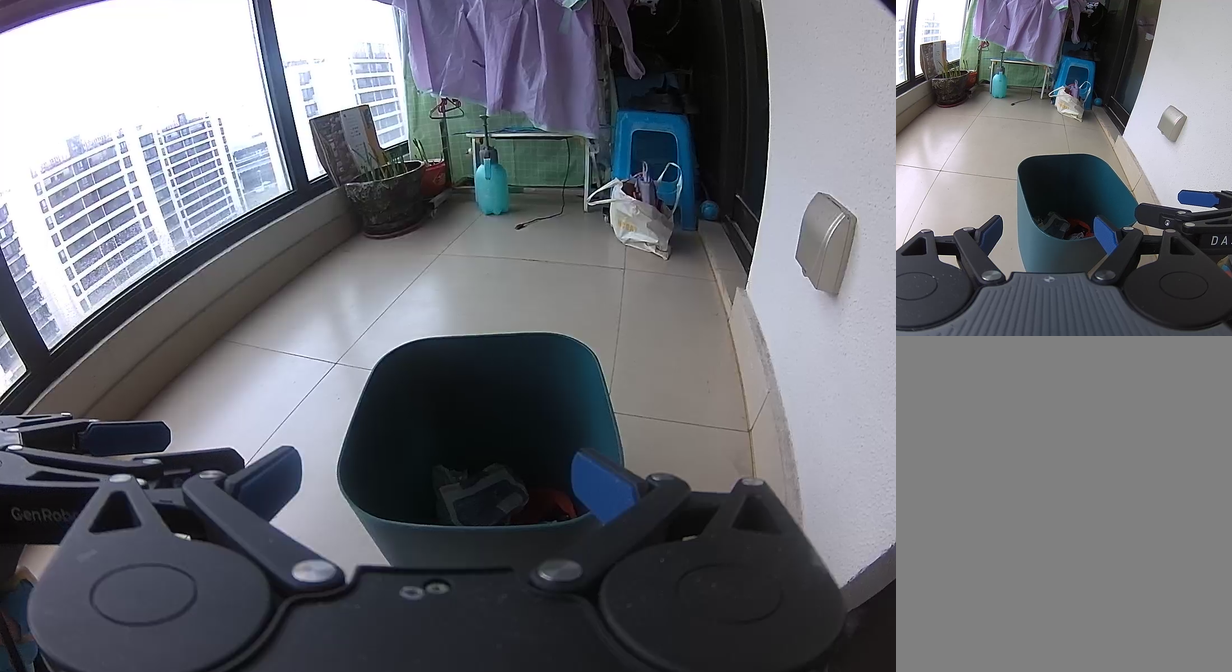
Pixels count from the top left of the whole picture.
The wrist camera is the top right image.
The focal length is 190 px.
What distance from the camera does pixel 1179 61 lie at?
55.4cm

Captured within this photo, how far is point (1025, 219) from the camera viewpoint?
1.059 ft

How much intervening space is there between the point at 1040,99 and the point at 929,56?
101.0 cm

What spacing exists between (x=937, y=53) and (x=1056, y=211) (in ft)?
5.19

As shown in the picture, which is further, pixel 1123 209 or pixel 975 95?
pixel 975 95

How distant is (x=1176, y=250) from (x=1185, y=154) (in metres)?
0.60

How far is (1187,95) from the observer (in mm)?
536

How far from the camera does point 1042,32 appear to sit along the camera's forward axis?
1.15 m

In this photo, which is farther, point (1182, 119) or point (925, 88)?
point (925, 88)

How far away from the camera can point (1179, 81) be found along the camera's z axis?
57.5 cm

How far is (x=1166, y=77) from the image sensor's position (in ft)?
2.14

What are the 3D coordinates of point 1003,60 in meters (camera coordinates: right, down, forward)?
(-0.466, -0.871, 1.332)

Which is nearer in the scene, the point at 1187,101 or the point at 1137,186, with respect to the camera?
the point at 1187,101

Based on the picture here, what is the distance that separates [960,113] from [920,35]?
0.73 meters

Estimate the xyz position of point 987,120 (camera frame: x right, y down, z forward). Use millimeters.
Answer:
(-462, -292, 1098)

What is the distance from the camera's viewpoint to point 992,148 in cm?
88.3

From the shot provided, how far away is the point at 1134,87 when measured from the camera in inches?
53.21
